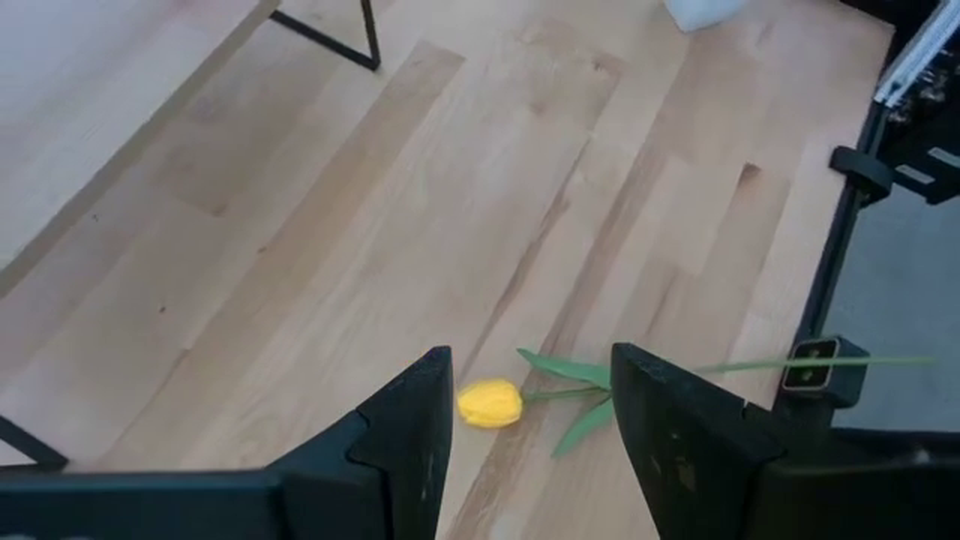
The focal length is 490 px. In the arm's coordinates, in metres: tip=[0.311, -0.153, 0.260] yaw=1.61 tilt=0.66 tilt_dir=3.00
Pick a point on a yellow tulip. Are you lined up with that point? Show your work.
Yellow tulip: pixel (488, 399)
Spot straight below the gripper: (450, 406)
Gap right in the image ≈ 0.024 m
Gap up in the image ≈ 0.003 m
Image right, in the arm's axes = (cos(yaw), sin(yaw)) = (cos(1.61), sin(1.61)) = (-0.039, 0.999)
Image up, in the arm's axes = (-sin(yaw), cos(yaw)) = (-0.999, -0.039)
Move = gap right × image right + gap up × image up = 0.024 × (-0.039, 0.999) + 0.003 × (-0.999, -0.039) = (-0.004, 0.024) m
Goal = tip + move = (0.311, -0.153) + (-0.004, 0.024) = (0.307, -0.129) m
Length of the move = √((-0.004)² + 0.024²) = 0.024 m
Lined up (within 0.02 m)? 0.024 ≥ 0.02, so no
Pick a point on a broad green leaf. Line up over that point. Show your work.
Broad green leaf: pixel (591, 374)
Spot straight below the gripper: (450, 406)
Gap right in the image ≈ 0.109 m
Gap up in the image ≈ 0.024 m
Image right, in the arm's axes = (cos(yaw), sin(yaw)) = (cos(1.61), sin(1.61)) = (-0.039, 0.999)
Image up, in the arm's axes = (-sin(yaw), cos(yaw)) = (-0.999, -0.039)
Move = gap right × image right + gap up × image up = 0.109 × (-0.039, 0.999) + 0.024 × (-0.999, -0.039) = (-0.028, 0.108) m
Goal = tip + move = (0.311, -0.153) + (-0.028, 0.108) = (0.283, -0.045) m
Length of the move = √((-0.028)² + 0.108²) = 0.112 m
Lined up before moving (within 0.02 m)? 0.112 ≥ 0.02, so no
